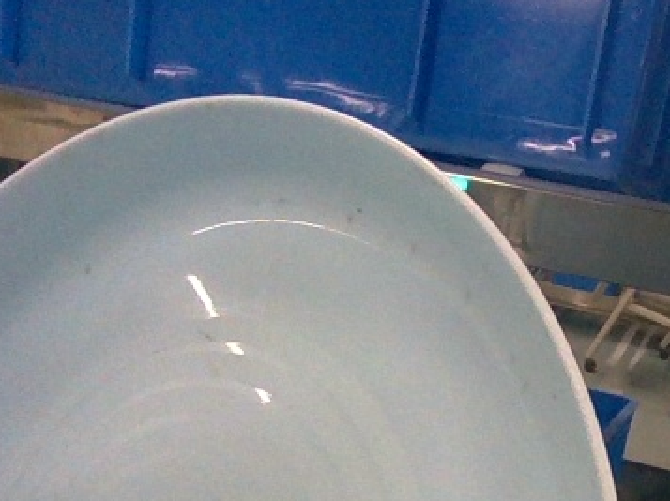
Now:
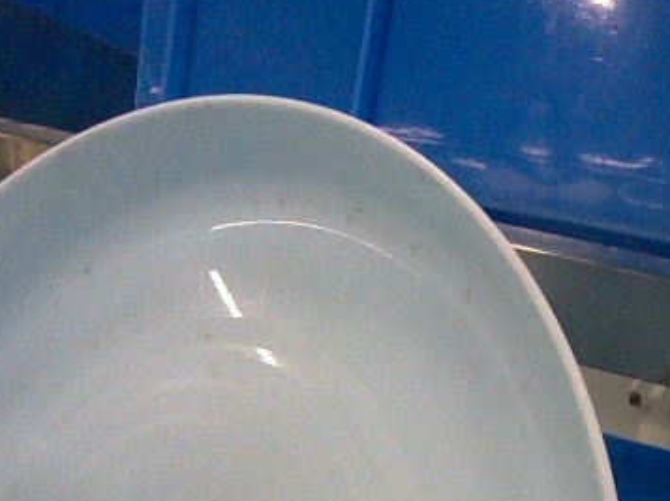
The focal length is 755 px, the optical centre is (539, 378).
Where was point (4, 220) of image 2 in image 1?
moved
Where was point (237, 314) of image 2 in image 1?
moved
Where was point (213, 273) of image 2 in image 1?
moved
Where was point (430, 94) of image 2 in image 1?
[182, 41]
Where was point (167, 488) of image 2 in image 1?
moved
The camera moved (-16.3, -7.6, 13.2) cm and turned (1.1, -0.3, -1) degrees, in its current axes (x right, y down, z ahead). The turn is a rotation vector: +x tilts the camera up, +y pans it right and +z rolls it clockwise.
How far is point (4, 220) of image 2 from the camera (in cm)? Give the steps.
Same point in image 1: it moved, so can't triangulate
Depth by eye ≈ 14.3 cm
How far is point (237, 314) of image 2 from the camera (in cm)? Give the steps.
Same point in image 1: it moved, so can't triangulate
Depth by eye ≈ 14.1 cm
